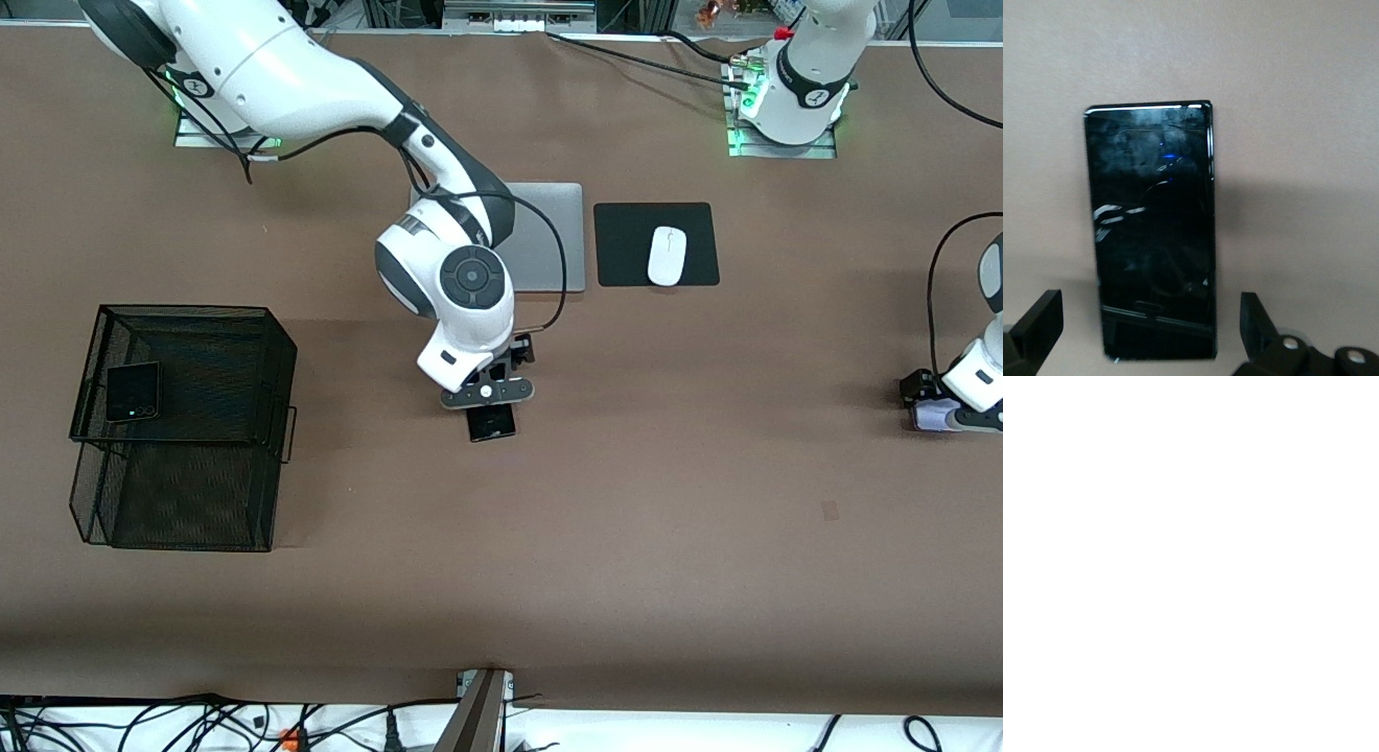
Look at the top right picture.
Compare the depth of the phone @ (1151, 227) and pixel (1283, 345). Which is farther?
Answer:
The phone @ (1151, 227)
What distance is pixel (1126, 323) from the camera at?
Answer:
Approx. 181 millimetres
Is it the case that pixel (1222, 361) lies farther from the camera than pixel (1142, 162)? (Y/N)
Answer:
Y
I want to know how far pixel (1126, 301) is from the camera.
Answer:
Approx. 179 millimetres
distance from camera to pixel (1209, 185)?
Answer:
Approx. 170 millimetres
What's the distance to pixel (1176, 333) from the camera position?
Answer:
Approx. 182 millimetres
